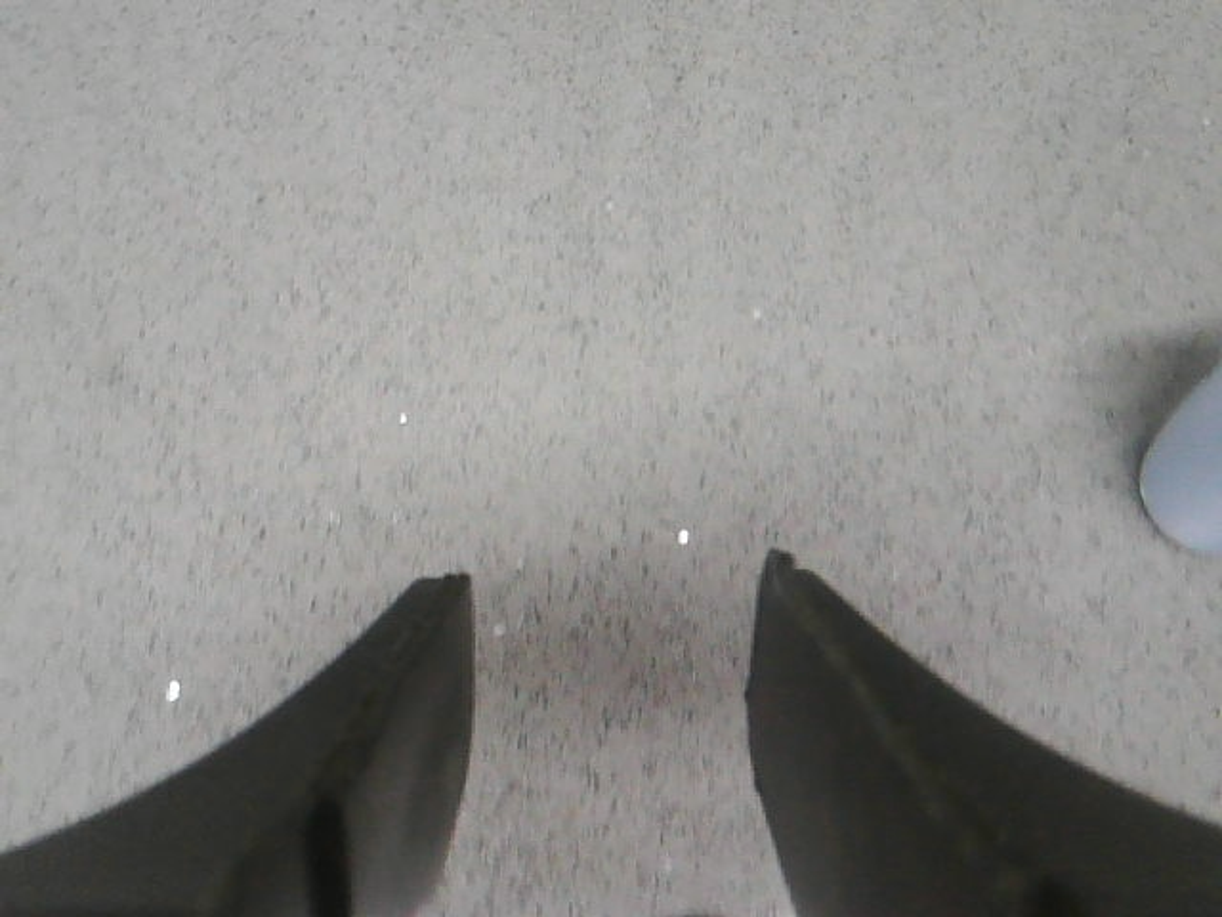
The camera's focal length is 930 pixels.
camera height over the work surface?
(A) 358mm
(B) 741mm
(A) 358mm
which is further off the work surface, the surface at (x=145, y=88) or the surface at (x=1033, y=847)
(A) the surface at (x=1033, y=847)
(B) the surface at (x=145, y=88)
(A) the surface at (x=1033, y=847)
